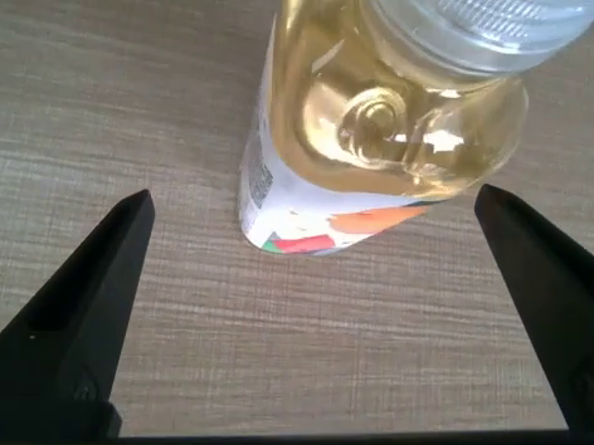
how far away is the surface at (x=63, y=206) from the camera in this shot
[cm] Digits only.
19.8
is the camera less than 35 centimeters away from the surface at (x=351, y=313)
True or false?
True
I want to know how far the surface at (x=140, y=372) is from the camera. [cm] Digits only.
19.0
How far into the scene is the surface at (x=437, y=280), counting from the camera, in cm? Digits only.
23.0
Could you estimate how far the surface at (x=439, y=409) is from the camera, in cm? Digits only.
21.6
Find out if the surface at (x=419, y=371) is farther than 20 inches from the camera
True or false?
False
